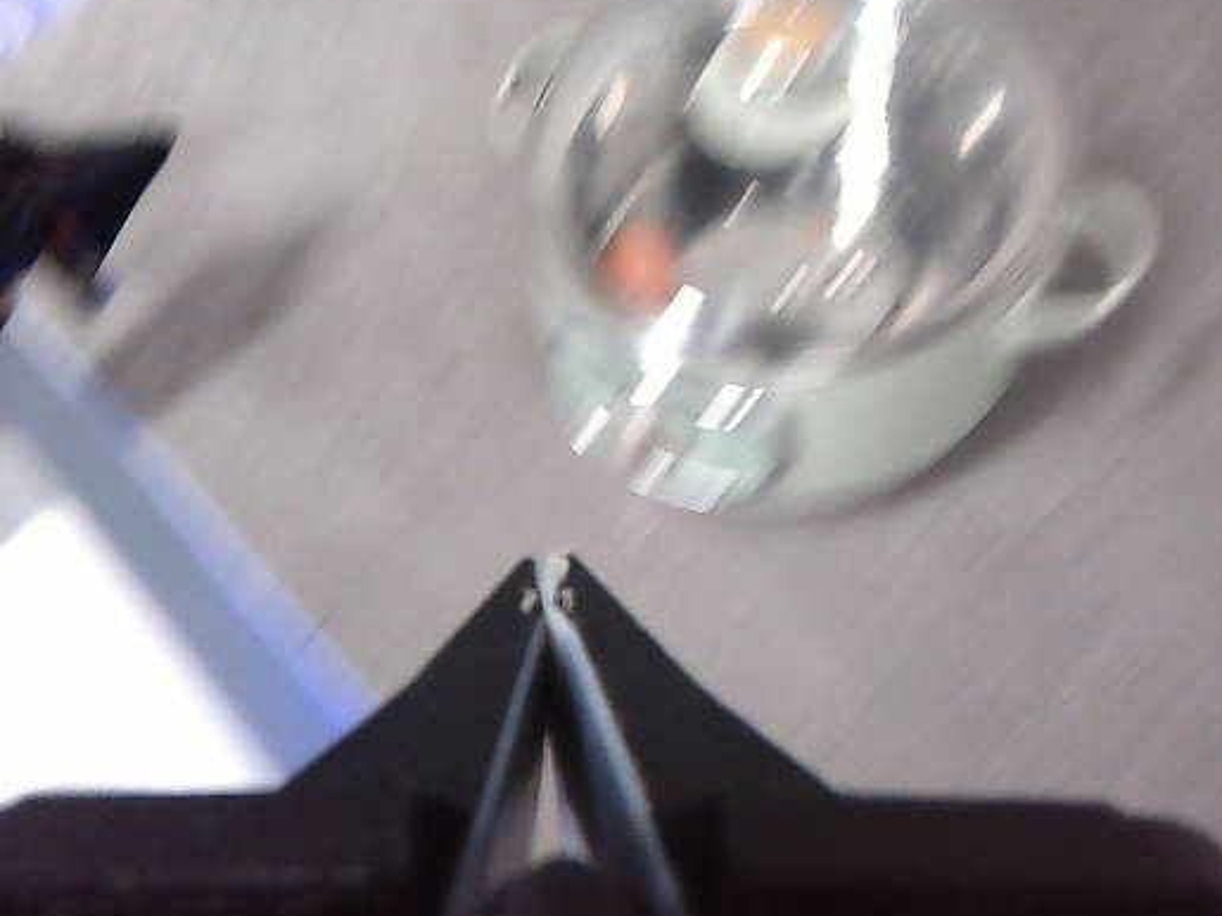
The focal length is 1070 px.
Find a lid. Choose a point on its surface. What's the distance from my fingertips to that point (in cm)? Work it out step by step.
Where the fingertips would meet: pixel (549, 585), depth ≈ 13.4 cm
Lid: pixel (876, 167), depth ≈ 55.9 cm
Forward = object depth − fingertip depth = 55.9 − 13.4 = 42.5 cm
Right of the fingertips ≈ 17.0 cm
Down from the fingertips ≈ -13.6 cm
Distance = √(forward² + right² + down²) = √(42.5² + 17.0² + (-13.6)²) = 47.8 cm
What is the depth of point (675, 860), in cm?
6.9
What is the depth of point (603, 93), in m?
0.549
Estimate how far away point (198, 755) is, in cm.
51.9
